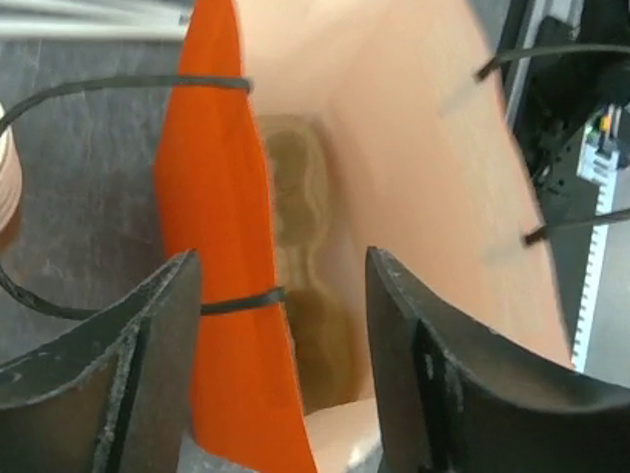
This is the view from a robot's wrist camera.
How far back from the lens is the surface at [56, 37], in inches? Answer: 18.6 inches
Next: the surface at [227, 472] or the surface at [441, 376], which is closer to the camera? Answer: the surface at [441, 376]
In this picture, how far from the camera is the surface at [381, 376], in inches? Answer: 5.1 inches
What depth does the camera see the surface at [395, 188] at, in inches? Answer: 13.8 inches
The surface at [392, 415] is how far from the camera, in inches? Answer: 4.7 inches
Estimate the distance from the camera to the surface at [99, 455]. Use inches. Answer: 2.9 inches
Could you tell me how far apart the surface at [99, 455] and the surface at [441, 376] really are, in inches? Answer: 1.7 inches
